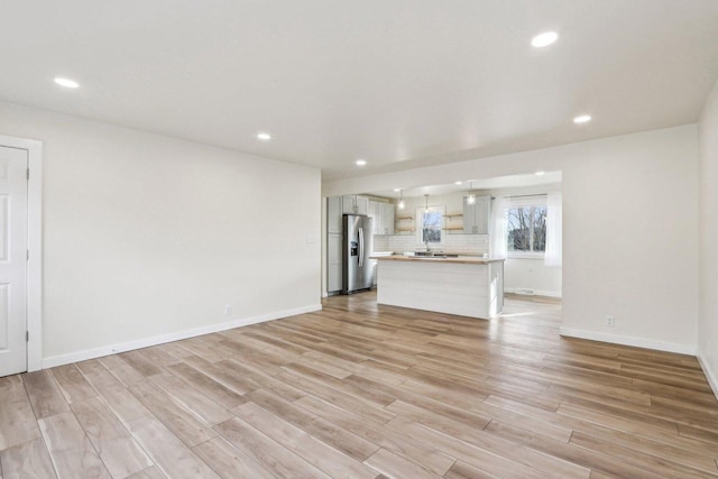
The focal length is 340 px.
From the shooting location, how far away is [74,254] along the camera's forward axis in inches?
135

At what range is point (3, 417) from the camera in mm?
2332

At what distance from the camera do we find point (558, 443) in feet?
6.64

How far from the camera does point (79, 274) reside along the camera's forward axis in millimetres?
3469

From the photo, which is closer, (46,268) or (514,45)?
(514,45)

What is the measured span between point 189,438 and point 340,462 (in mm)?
973

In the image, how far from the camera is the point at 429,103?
313 cm

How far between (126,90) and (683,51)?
13.6 ft

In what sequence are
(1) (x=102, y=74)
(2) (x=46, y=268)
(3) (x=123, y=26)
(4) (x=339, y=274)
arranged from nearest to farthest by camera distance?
(3) (x=123, y=26) < (1) (x=102, y=74) < (2) (x=46, y=268) < (4) (x=339, y=274)

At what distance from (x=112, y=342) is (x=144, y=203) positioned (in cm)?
156

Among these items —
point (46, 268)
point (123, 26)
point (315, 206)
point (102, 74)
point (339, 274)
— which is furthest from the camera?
point (339, 274)

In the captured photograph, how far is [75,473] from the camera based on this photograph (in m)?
1.78

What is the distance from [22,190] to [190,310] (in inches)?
80.6

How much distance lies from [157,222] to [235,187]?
3.69ft

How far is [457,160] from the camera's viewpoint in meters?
5.34

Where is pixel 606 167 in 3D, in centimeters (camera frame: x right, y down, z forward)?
(300, -87, 412)

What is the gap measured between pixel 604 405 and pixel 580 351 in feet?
4.61

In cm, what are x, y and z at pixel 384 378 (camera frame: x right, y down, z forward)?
(22, 123, 300)

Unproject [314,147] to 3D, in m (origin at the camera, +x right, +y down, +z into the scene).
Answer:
(-0.60, -1.25, 4.61)

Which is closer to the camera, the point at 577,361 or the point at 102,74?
the point at 102,74

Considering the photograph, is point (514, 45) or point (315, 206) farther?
point (315, 206)

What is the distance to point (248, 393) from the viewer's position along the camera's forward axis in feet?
8.88

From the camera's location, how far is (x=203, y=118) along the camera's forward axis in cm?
351
